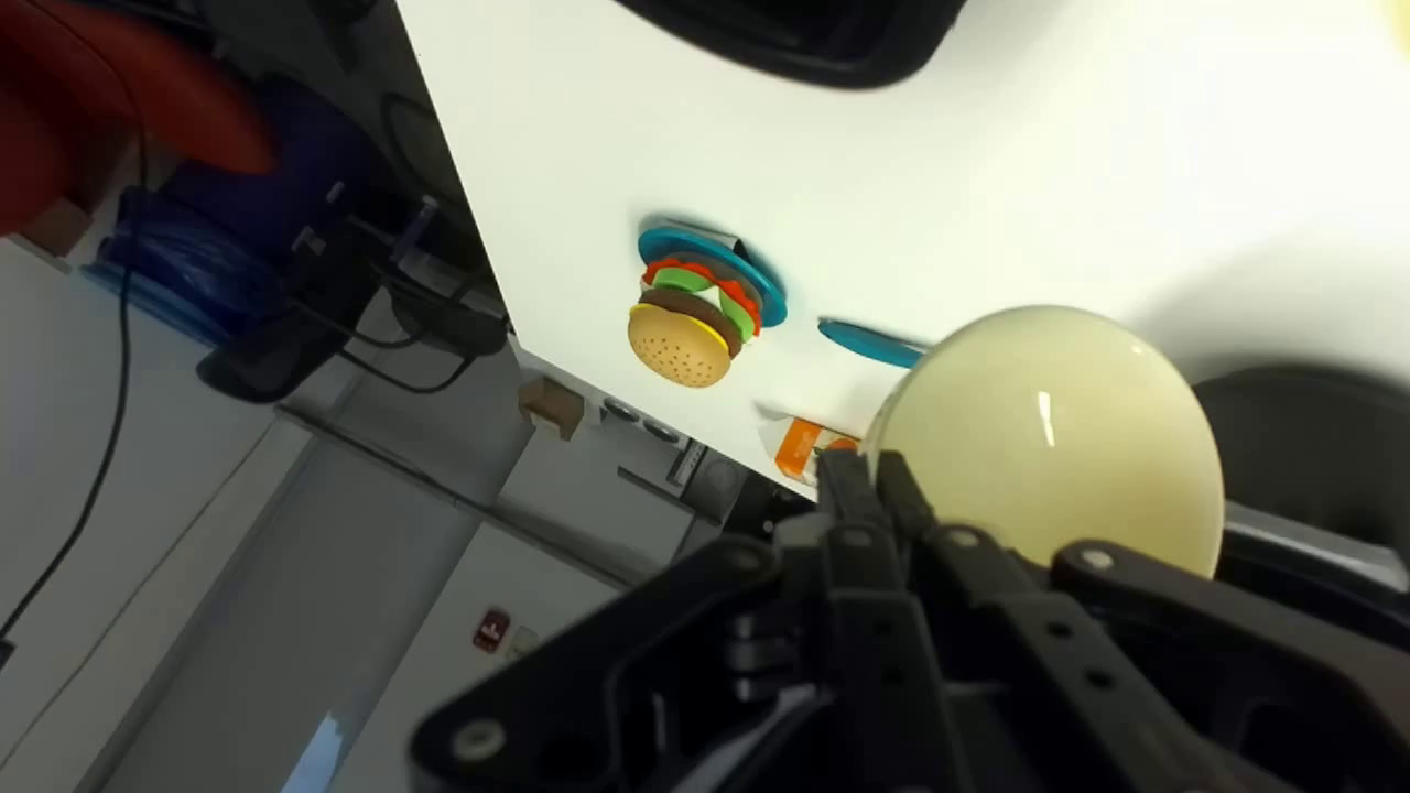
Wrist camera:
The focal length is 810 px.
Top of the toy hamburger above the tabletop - 6 centimetres
